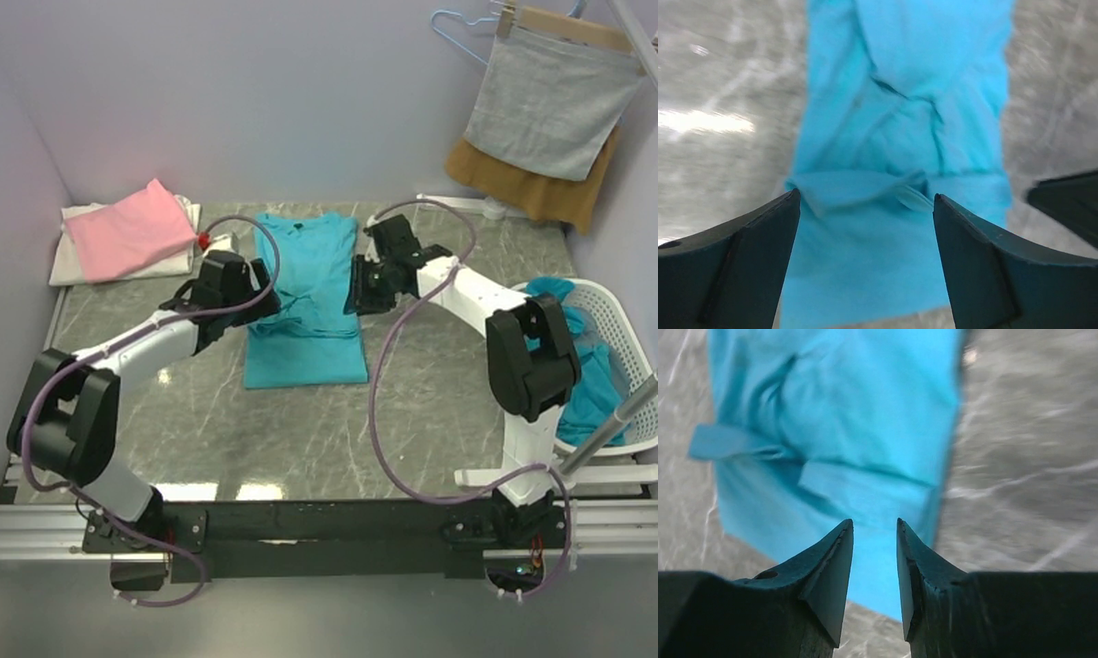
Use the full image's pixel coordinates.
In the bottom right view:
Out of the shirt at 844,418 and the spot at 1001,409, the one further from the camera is the shirt at 844,418.
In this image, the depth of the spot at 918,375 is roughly 16.0 centimeters.
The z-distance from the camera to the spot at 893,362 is 16.4 centimeters.
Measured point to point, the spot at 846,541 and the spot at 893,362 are 11.1 centimeters apart.
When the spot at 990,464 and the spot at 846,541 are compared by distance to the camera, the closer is the spot at 846,541.
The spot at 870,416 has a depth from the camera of 18.8 centimeters.
